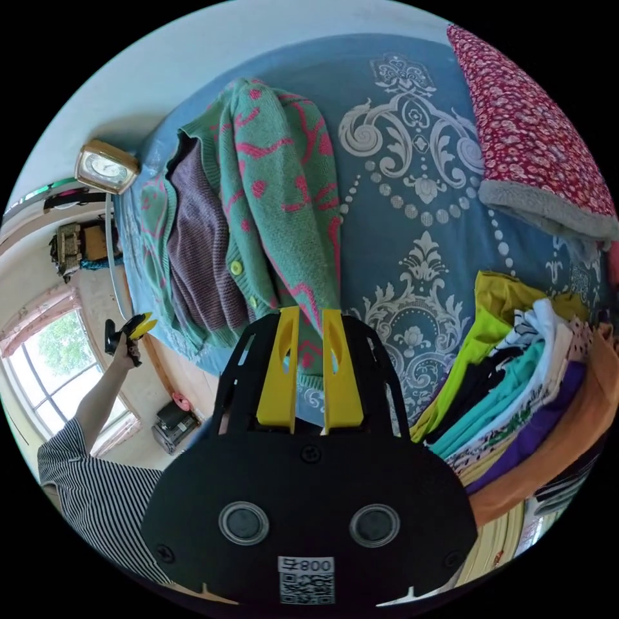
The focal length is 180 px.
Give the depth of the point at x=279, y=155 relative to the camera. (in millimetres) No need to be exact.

199 mm

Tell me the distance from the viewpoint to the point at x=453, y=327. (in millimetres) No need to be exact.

277 mm

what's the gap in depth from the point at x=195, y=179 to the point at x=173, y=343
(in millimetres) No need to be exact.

485 mm

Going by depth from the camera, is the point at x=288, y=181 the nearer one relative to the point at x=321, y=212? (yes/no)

Yes

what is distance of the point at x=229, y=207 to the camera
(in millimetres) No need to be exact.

260 mm

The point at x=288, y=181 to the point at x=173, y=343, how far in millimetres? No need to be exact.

957 mm

